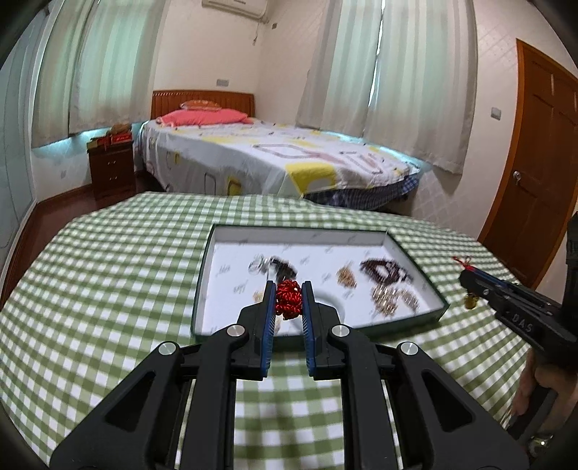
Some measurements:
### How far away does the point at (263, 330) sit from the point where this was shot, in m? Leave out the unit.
0.082

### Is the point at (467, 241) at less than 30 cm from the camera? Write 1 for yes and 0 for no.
0

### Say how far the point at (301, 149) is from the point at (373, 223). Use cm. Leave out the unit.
55.7

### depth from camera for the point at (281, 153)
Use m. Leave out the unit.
0.757

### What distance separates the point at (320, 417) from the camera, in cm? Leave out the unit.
14.9

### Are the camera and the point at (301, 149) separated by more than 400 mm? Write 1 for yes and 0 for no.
1

